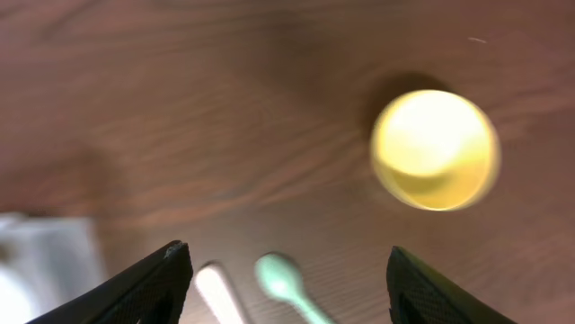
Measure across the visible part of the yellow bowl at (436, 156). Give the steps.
Actual size ≈ 12.0 cm
Opposite edges: (435, 90), (435, 210)
Size in the image = 210 − 90 = 120 px
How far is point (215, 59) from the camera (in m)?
0.335
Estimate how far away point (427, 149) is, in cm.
32.8
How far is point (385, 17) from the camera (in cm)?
34.8
